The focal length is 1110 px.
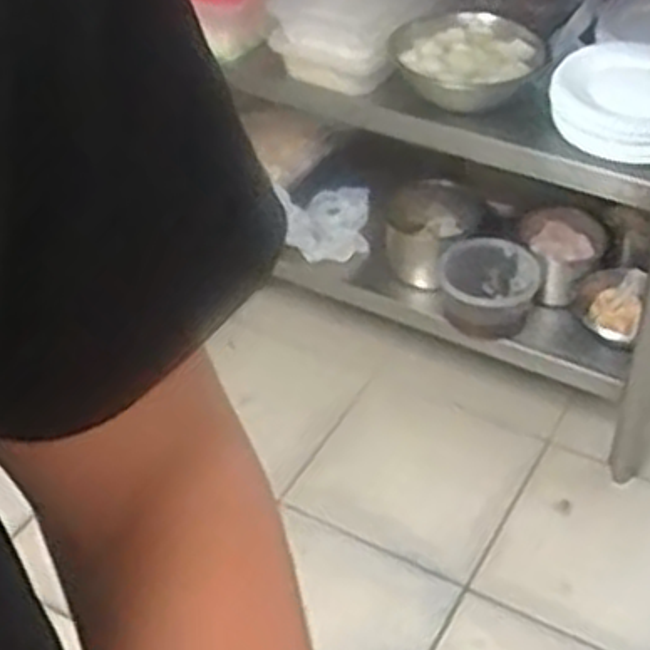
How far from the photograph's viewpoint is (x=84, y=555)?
341 millimetres

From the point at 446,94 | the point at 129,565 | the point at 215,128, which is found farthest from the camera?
the point at 446,94

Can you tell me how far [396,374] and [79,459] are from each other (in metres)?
1.581

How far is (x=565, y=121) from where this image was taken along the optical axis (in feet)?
4.761

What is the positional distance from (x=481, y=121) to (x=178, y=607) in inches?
48.59

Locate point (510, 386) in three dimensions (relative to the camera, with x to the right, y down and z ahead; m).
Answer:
(0.311, 0.101, 1.875)

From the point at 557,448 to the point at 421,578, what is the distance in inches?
12.99

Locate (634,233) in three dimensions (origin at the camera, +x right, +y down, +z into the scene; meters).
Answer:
(0.482, -0.144, 1.727)

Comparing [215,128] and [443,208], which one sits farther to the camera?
[443,208]

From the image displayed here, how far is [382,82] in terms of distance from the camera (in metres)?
1.556

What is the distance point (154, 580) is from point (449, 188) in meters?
1.544

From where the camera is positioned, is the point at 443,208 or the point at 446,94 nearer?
the point at 446,94

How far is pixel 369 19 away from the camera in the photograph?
1546 millimetres

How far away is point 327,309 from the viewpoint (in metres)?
1.962

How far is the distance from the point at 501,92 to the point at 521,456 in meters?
0.608

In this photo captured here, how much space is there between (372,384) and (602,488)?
0.406 m

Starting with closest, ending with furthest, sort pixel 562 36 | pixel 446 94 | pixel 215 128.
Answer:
1. pixel 215 128
2. pixel 446 94
3. pixel 562 36

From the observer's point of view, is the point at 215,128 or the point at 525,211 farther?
the point at 525,211

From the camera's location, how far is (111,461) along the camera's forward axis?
0.323 m

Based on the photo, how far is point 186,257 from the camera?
0.287 meters

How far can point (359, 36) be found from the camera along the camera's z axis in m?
1.529

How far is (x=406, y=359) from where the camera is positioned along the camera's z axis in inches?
75.99

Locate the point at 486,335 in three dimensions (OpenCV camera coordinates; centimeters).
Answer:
(24.5, 1.5, 168.5)
